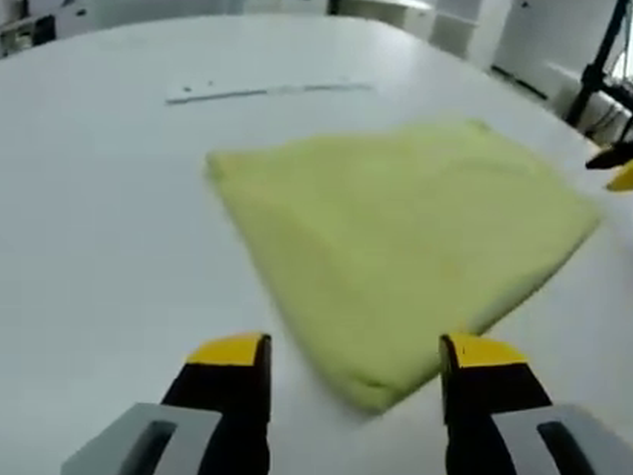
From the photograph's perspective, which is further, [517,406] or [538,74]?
[538,74]

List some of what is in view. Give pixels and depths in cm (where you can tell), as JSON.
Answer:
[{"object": "pale yellow folded cloth garment", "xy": [402, 230], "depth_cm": 23.2}, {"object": "large white round-edged table", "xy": [34, 238]}]

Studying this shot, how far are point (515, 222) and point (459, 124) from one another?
0.609ft

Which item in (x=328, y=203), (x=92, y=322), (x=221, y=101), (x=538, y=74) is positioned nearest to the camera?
(x=92, y=322)

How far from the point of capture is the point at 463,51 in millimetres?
3178

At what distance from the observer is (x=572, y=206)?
291 mm

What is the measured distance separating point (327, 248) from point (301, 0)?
7.725 ft

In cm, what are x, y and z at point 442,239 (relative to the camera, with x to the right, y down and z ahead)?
(9.3, 0.3, 23.1)

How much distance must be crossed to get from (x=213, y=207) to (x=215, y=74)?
0.900 ft

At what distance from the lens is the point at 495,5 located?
2.764 metres

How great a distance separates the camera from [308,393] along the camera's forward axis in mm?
151

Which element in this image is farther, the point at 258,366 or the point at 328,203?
the point at 328,203

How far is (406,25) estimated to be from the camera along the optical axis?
234.3cm

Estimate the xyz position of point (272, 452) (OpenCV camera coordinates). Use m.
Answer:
(-0.024, 0.101, 0.127)

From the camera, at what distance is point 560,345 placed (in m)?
0.170

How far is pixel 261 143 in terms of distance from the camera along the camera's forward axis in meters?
0.294

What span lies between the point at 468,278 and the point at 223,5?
1.060 metres

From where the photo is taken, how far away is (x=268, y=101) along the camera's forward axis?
357mm
